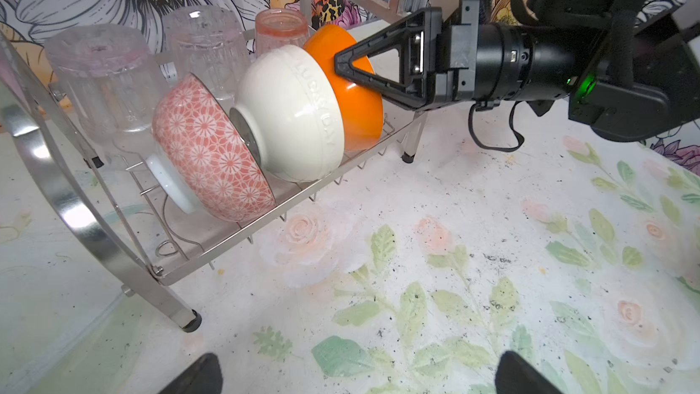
Q: Is the pink patterned bowl @ (195, 133) more than 9 cm wide? (Y/N)
A: N
Q: With the orange bowl @ (358, 99) as the goal, is the required motion of the pink patterned bowl @ (195, 133) to the left or to the right in the image?
A: right
